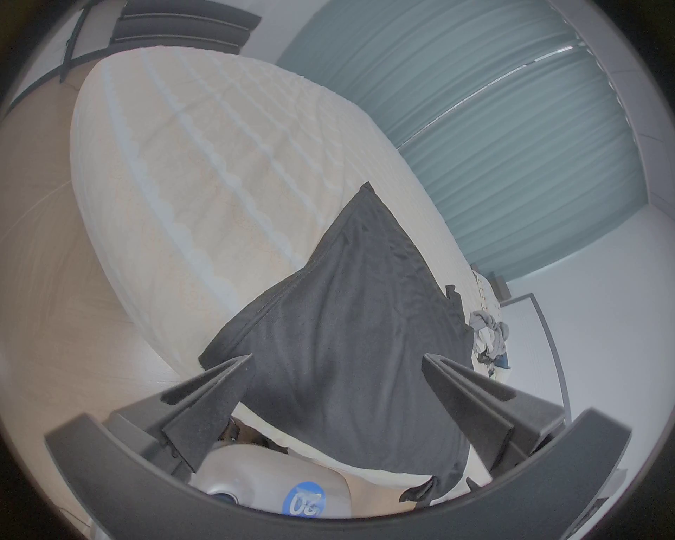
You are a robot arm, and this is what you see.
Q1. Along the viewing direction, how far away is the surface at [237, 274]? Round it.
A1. Looks like 14 centimetres.

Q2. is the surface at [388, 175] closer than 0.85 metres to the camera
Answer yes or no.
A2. yes

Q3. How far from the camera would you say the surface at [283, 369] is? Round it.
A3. Roughly 13 centimetres from the viewpoint.

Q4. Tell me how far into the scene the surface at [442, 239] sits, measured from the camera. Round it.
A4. Its depth is about 80 centimetres.

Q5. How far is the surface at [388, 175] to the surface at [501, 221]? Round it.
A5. ~147 centimetres

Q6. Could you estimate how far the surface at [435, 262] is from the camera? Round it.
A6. Its depth is about 55 centimetres.

